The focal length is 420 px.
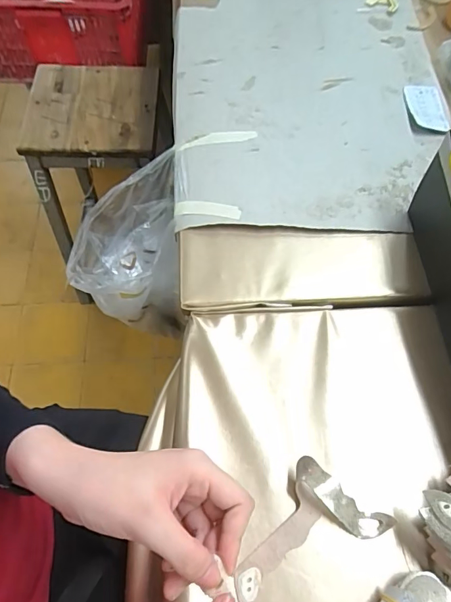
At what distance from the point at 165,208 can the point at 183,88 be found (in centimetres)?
16.4

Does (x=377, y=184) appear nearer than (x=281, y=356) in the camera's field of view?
No

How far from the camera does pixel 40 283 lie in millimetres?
1402

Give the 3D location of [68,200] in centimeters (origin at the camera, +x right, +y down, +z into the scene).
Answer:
(-50.6, -31.3, 151.0)

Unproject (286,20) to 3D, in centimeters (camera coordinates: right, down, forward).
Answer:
(10.0, -42.1, 70.8)

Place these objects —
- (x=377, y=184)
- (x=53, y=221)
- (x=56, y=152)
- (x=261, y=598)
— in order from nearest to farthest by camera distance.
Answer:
(x=261, y=598)
(x=377, y=184)
(x=56, y=152)
(x=53, y=221)

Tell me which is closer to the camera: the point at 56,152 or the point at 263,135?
the point at 263,135

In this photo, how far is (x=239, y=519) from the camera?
238 millimetres

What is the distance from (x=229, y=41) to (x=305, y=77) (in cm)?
13.4

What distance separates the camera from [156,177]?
0.613 meters

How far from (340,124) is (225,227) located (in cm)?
23.6

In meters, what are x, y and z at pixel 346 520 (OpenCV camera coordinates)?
(0.106, 0.194, 0.337)

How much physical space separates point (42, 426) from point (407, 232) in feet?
1.441

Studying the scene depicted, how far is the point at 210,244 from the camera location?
50.3cm

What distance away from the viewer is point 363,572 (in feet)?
1.063

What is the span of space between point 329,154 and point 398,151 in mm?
93

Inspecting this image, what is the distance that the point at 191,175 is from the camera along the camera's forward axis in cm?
55.7

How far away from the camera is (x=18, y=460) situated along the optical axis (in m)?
0.258

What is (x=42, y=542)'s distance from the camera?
357 millimetres

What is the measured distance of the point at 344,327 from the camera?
451 millimetres

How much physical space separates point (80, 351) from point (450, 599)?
1109 mm

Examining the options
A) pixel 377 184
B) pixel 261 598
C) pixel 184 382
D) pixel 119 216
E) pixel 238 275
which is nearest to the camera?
pixel 261 598

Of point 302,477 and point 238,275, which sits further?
point 238,275
